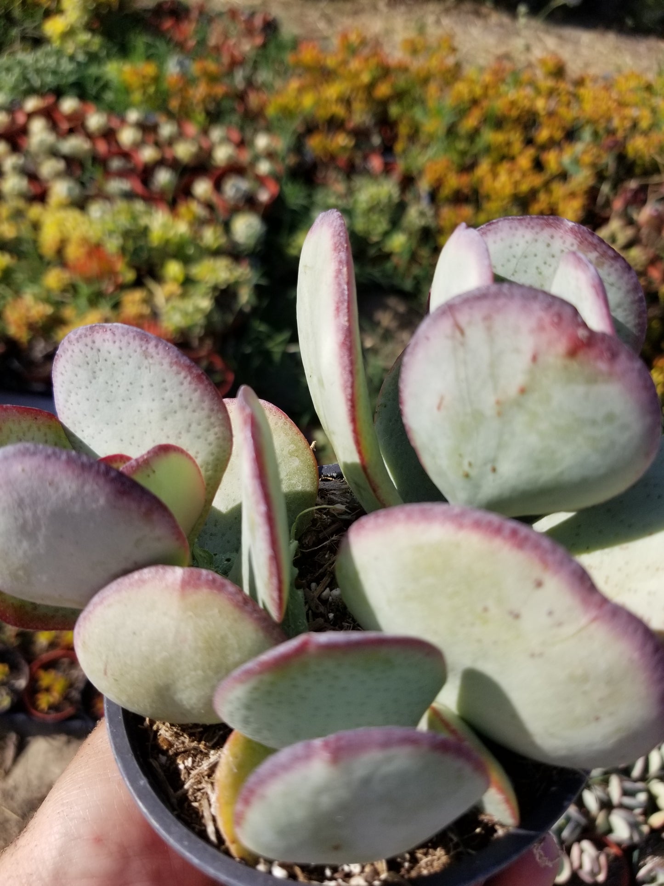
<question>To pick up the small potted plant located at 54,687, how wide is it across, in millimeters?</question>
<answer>It's about 61 mm across.</answer>
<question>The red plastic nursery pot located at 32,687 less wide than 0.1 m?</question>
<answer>Yes.</answer>
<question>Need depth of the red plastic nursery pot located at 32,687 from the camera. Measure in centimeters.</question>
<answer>Approximately 92.9 cm.</answer>
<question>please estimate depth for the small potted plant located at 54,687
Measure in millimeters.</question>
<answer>I'd estimate 920 mm.</answer>
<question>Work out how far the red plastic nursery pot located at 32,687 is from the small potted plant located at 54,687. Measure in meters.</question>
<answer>I'd say 0.022 m.</answer>
